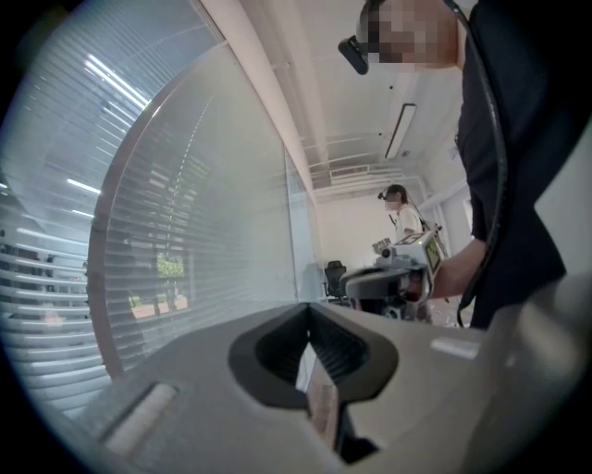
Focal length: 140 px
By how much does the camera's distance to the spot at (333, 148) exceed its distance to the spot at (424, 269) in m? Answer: 2.399 m.
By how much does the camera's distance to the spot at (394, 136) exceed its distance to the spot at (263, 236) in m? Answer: 0.869 m.
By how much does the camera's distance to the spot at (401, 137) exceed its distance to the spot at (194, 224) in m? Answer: 1.224 m.
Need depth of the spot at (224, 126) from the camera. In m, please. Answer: 0.460 m.
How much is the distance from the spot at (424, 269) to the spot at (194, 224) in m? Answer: 0.505 m.
